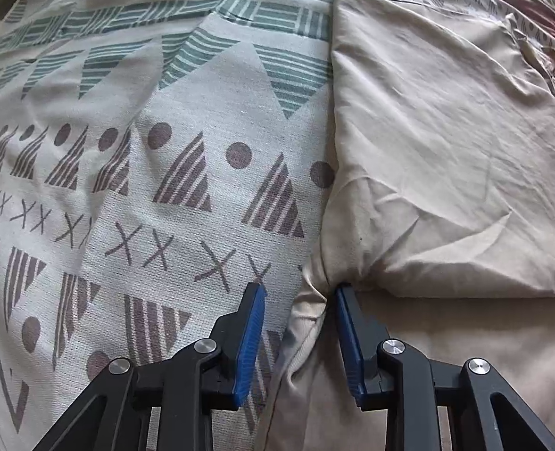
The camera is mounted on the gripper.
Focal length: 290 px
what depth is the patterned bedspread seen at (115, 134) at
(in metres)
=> 0.152
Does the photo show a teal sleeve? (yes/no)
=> No
